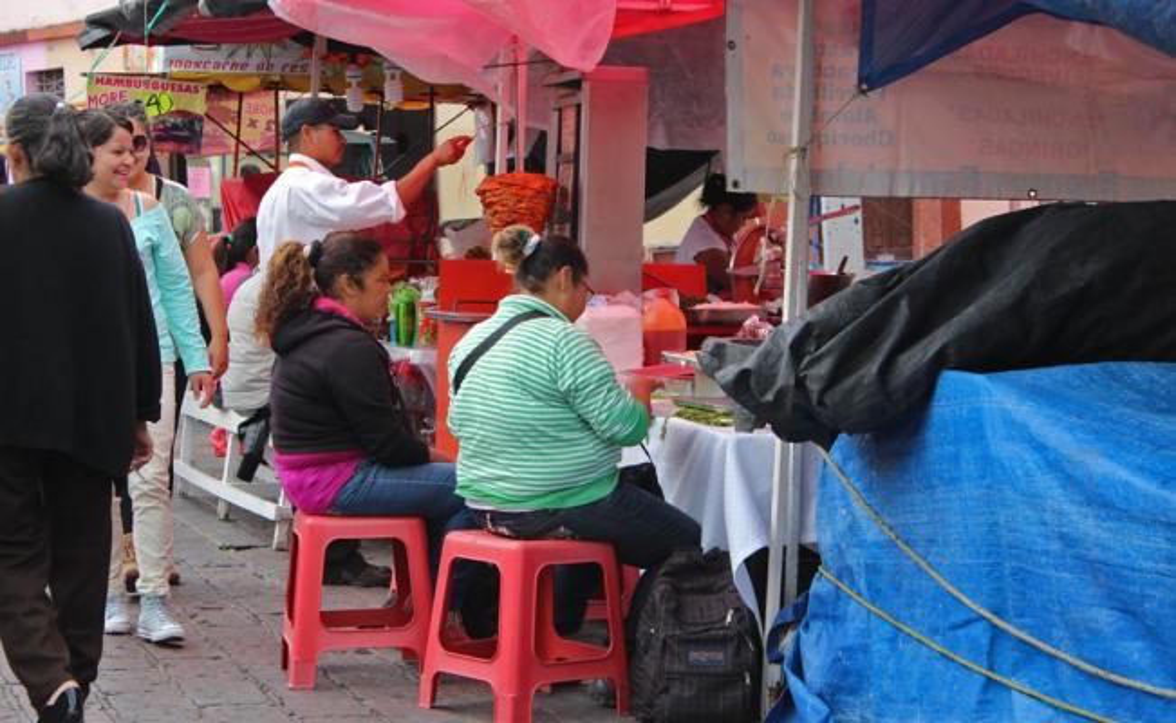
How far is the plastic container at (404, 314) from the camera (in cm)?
867.2
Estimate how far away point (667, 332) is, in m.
6.92
